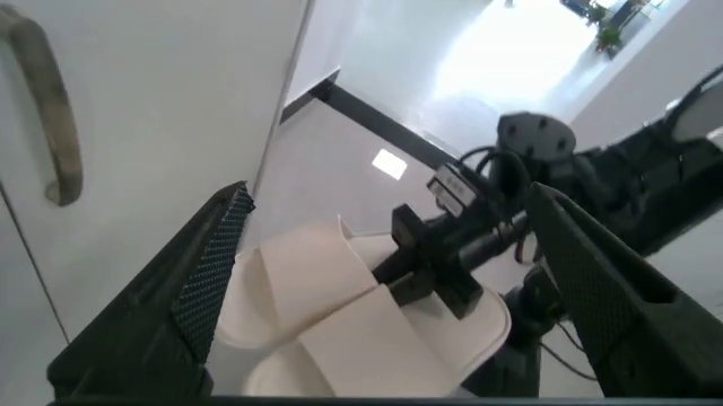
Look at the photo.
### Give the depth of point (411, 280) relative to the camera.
About 32.9 centimeters.

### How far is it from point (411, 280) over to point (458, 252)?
Around 5.1 centimeters.

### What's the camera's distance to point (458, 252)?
The camera is 30.5 centimeters from point (458, 252).

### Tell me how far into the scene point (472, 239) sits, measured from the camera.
30.5 centimeters from the camera.

